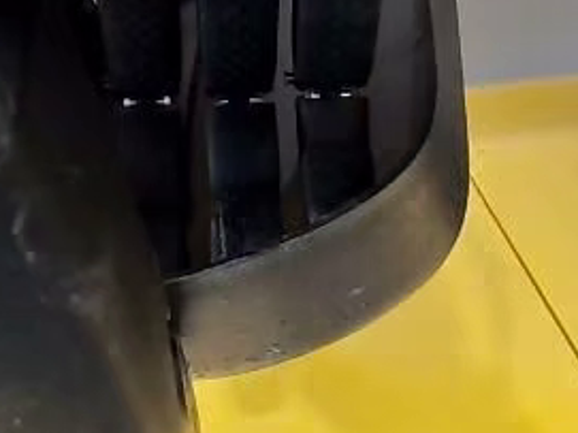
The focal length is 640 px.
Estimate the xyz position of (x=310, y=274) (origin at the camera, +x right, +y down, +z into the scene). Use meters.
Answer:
(0.002, 0.007, 0.086)

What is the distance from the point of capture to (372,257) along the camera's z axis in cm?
9.0

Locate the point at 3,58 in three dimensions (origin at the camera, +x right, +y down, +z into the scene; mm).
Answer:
(-25, -14, 52)

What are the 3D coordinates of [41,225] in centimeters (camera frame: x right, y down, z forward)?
(-2.4, 0.1, 5.9)

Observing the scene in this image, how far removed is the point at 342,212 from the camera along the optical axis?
0.285 feet

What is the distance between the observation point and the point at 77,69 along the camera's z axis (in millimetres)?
63

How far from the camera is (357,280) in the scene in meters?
0.089

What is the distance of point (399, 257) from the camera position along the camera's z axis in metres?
0.093

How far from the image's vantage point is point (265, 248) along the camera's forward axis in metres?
0.084

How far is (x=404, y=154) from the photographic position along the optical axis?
9.9 cm

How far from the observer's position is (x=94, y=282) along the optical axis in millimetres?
65

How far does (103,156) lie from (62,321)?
18 mm

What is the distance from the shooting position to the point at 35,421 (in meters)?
0.067
